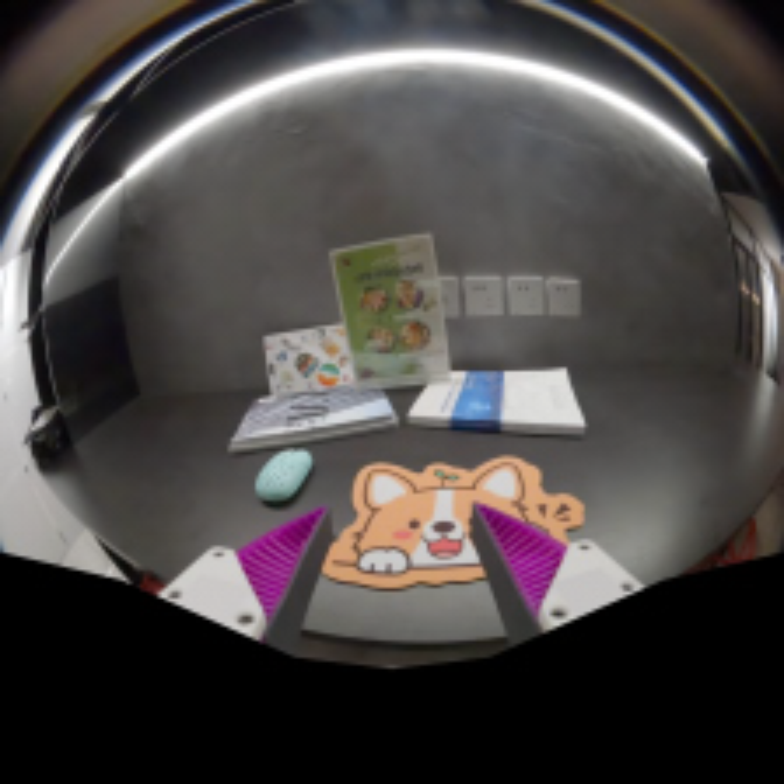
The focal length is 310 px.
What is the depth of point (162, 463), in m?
0.45
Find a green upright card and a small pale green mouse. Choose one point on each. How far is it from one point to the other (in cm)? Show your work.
Green upright card: at (390, 313), depth ~ 61.6 cm
Small pale green mouse: at (285, 474), depth ~ 36.8 cm
Offset in the image plane ~ 29.8 cm
Depth offset = 61.6 - 36.8 = 24.8 cm
Distance = sqrt(offset in the image plane**2 + depth offset**2) = sqrt(29.8**2 + 24.8**2) = 38.8 cm
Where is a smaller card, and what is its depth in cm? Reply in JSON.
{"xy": [309, 358], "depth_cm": 70.4}
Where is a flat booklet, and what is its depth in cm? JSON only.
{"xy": [309, 421], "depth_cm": 53.8}
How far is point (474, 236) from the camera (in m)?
0.60
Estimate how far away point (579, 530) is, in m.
0.25
